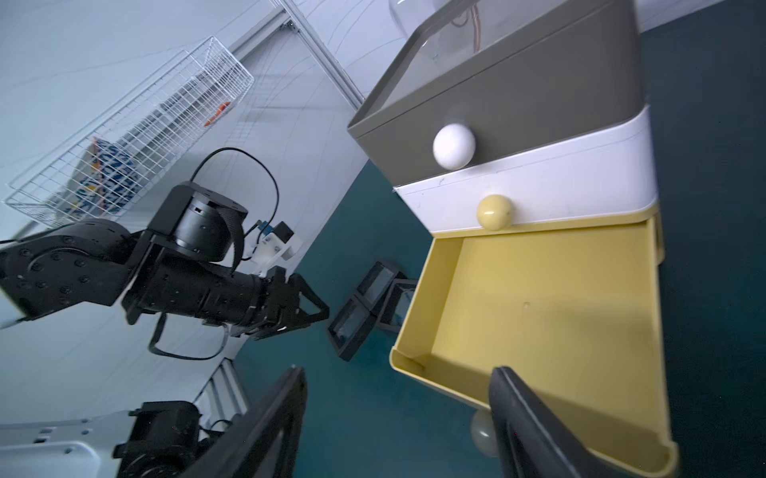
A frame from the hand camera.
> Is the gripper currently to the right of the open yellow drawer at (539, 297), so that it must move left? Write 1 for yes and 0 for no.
0
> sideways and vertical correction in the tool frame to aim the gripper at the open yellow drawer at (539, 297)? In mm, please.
141 mm right / 75 mm down.
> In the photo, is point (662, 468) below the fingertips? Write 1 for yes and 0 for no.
1.
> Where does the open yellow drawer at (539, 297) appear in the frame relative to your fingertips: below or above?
Above.
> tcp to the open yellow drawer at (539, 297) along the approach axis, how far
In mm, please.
144 mm.
